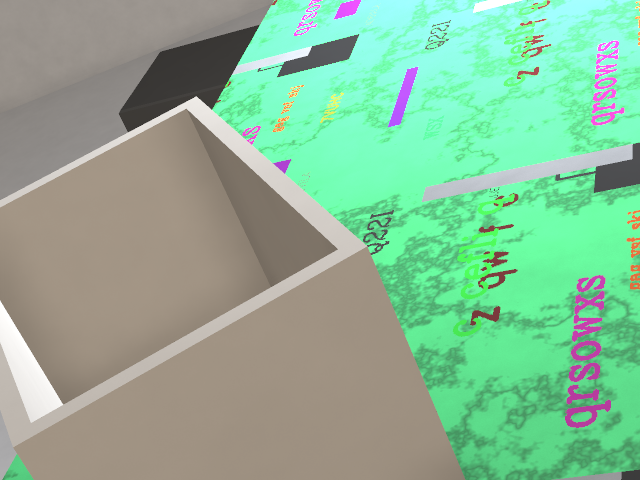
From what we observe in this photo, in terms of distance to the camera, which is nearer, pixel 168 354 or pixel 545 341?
pixel 168 354

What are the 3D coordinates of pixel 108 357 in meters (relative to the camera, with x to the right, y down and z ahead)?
(-0.155, 0.086, 0.948)

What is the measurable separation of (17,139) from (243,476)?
348.0 cm

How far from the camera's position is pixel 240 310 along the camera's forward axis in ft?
2.132

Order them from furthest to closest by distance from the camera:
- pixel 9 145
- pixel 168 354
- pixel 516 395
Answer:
pixel 9 145
pixel 516 395
pixel 168 354

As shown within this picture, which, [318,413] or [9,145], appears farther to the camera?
[9,145]

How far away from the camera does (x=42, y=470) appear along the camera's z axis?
63.2 cm

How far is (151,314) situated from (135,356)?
0.035m

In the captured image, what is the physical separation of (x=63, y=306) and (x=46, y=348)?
0.034m

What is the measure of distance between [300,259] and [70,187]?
0.642 feet

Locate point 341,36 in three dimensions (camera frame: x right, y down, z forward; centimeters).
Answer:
(2.3, -21.7, 138.2)

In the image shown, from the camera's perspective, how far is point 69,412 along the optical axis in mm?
629

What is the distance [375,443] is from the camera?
2.306 ft

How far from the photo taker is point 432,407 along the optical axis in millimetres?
709

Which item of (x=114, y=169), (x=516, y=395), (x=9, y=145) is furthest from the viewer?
(x=9, y=145)

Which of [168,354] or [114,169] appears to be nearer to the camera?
[168,354]

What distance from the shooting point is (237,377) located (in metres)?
0.655

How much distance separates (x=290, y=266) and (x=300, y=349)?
0.180 m

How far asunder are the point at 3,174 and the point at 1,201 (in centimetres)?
301.3

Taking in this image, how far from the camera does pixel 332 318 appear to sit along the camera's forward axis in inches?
26.15

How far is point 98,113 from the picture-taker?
394.0cm

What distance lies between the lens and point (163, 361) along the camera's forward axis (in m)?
0.637

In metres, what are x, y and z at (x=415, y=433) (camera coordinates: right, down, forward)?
(0.052, 0.106, 0.711)
